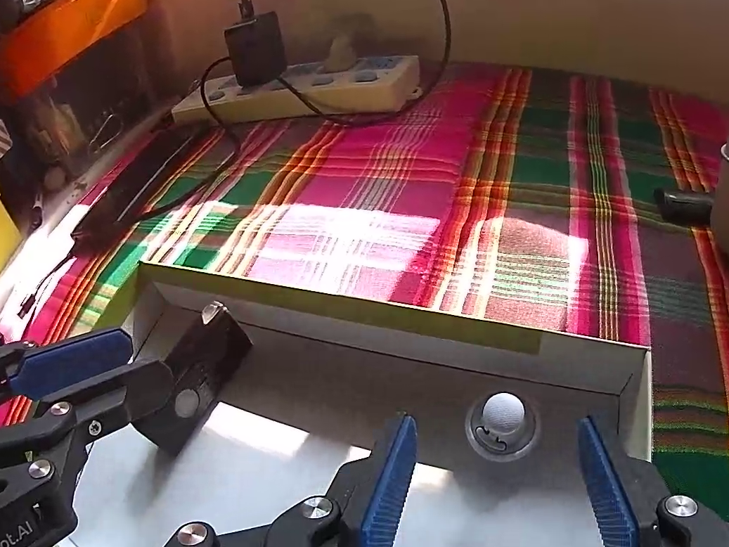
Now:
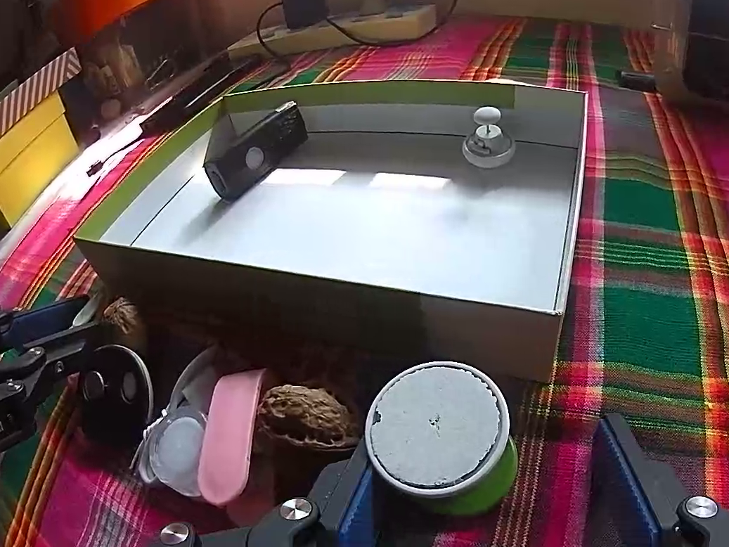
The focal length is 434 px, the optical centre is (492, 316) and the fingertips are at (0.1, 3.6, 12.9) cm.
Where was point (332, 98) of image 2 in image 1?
[272, 300]
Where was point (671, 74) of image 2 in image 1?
out of view
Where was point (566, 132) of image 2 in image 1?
[609, 380]
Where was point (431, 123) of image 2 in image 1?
[421, 351]
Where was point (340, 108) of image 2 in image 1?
[287, 314]
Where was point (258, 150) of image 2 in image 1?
[190, 393]
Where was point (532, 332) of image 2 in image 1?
out of view
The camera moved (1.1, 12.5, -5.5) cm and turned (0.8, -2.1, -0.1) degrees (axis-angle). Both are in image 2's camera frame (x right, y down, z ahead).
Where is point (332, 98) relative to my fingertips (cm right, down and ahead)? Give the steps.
In image 1: (272, 300)
Lens distortion: too large to triangulate
Depth ≈ 22.3 cm
Right of the camera ≈ -9.6 cm
Down from the camera ≈ -13.0 cm
From the fingertips = (right, down, depth) − fingertips = (-9.6, -13.0, 22.3) − (0.1, 3.6, 12.9) = (-9.7, -16.6, 9.4) cm
If I closed now, would that point be between the fingertips? no
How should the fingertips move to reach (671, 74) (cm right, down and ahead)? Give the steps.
In image 1: out of view, so can't triangulate
Depth ≈ 25.0 cm
Right of the camera ≈ 12.4 cm
Down from the camera ≈ -16.8 cm
From the fingertips = (right, down, depth) − fingertips = (12.4, -16.8, 25.0) − (0.1, 3.6, 12.9) = (12.3, -20.4, 12.1) cm
If I closed now, would that point be between the fingertips? no
